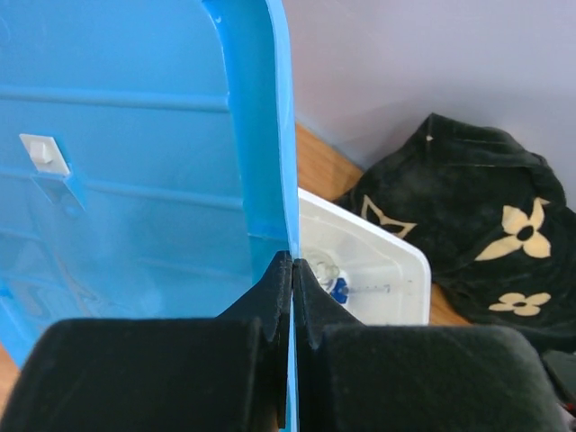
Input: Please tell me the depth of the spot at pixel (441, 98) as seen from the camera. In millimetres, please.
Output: 604mm
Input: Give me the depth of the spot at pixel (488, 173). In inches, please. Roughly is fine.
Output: 22in
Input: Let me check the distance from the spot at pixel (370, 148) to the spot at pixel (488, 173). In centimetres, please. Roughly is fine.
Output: 27cm
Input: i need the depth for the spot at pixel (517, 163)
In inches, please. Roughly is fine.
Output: 21in
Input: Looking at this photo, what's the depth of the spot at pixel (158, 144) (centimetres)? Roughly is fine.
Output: 15cm
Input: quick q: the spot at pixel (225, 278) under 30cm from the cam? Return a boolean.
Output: true
